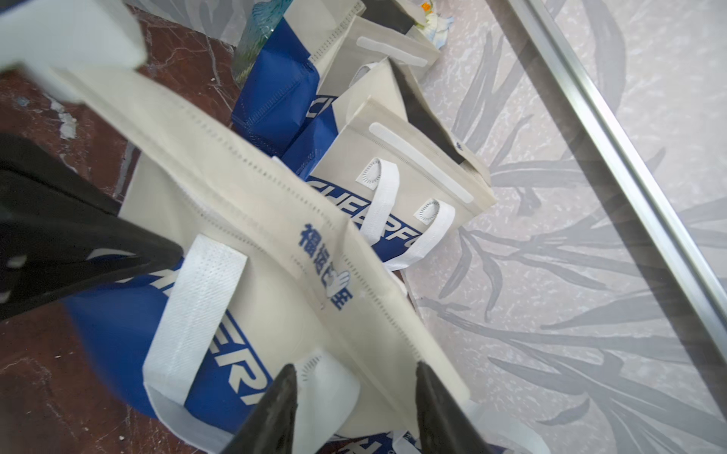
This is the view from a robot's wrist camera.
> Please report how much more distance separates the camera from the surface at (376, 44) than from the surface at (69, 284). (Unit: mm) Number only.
141
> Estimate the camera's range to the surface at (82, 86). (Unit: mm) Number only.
70
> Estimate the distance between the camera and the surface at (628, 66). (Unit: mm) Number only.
343
